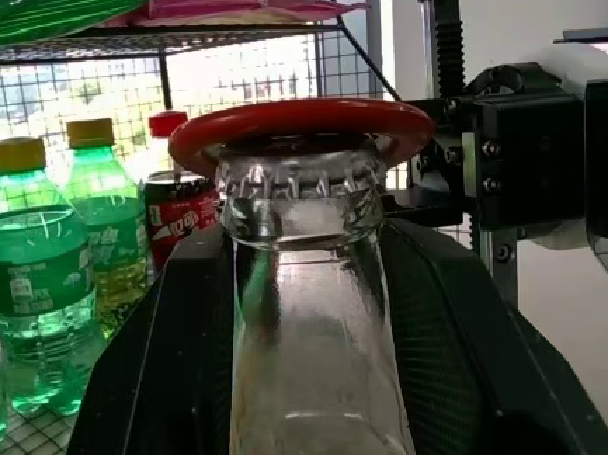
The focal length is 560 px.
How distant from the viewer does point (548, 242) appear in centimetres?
17.7

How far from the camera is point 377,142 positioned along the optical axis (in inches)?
3.60

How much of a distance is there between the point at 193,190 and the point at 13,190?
131 mm

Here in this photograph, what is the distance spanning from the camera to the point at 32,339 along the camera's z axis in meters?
0.303

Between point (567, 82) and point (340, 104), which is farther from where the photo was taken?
point (567, 82)

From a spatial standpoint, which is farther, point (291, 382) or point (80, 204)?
point (80, 204)

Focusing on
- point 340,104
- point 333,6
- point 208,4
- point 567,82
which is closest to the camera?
point 340,104

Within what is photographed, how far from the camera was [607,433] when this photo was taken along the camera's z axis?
0.207 feet

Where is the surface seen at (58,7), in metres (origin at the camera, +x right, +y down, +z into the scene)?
(-0.091, -0.082, 0.195)

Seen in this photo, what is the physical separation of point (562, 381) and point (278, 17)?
0.853 feet

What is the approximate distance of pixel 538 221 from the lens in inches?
6.25

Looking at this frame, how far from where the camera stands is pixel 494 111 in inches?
5.86

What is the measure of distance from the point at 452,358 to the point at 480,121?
3.99 inches

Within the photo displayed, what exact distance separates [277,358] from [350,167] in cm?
3.3

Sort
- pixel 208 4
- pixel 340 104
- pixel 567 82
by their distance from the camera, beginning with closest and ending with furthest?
pixel 340 104 → pixel 567 82 → pixel 208 4

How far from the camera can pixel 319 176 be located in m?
0.084

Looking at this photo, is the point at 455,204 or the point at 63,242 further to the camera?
the point at 63,242

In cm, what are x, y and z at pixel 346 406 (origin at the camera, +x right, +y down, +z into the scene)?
(0.6, 2.8, 8.9)

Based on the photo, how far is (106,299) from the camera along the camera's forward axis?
37.3 centimetres

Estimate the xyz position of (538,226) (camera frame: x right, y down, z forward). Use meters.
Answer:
(0.067, 0.000, 0.166)

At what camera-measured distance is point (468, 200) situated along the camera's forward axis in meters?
0.171
